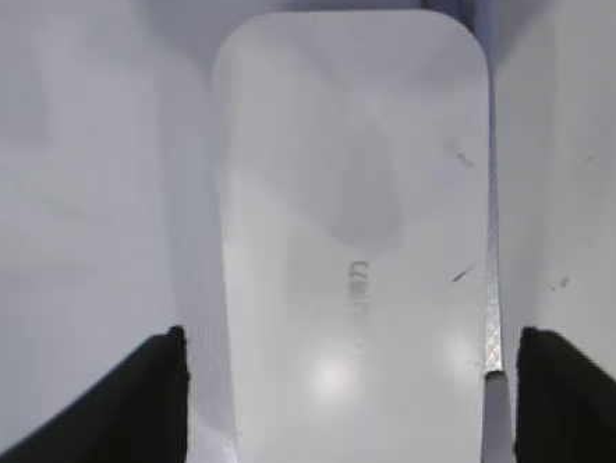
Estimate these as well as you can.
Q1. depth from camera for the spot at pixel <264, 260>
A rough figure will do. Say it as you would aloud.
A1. Fifteen centimetres.

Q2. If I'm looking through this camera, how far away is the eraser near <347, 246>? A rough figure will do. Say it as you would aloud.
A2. Fifteen centimetres.

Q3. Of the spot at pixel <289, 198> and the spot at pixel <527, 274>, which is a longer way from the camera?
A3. The spot at pixel <527, 274>.

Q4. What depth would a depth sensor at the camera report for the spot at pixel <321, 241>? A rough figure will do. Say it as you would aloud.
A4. Fifteen centimetres.

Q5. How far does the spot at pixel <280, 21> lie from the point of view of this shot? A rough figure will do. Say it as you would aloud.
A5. Fifteen centimetres.

